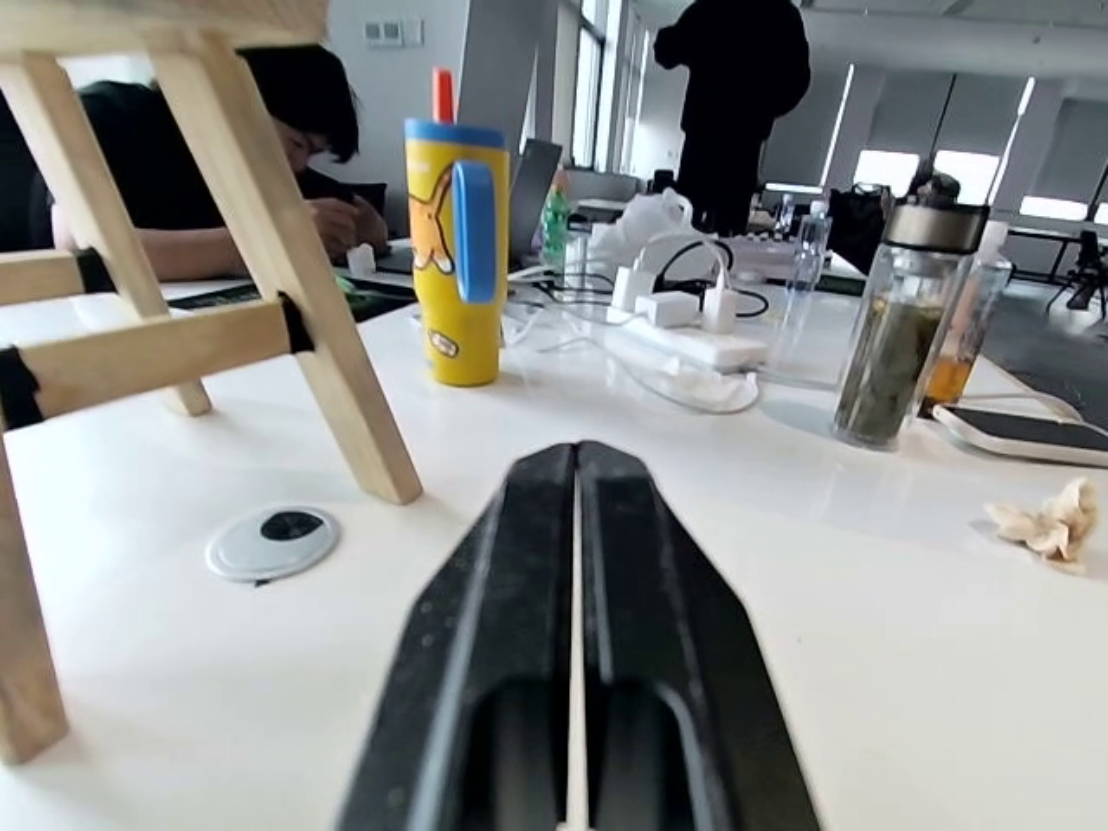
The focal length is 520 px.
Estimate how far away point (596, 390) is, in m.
0.510
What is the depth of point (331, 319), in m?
0.249
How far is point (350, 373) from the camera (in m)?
0.262
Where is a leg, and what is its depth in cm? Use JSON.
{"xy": [32, 717], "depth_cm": 16.0}
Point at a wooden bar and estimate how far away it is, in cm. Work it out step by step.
Pixel: (101, 367)
Opposite edges: (149, 322), (165, 387)
Span in the image = √((165 - 149)² + (387 - 322)²) = 67 px
Physical span ≈ 2.5 cm
Depth = focal length × physical span / span in the image = 520 × 2.5 / 67 = 19.4 cm
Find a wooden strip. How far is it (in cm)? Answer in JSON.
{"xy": [44, 103], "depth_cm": 26.1}
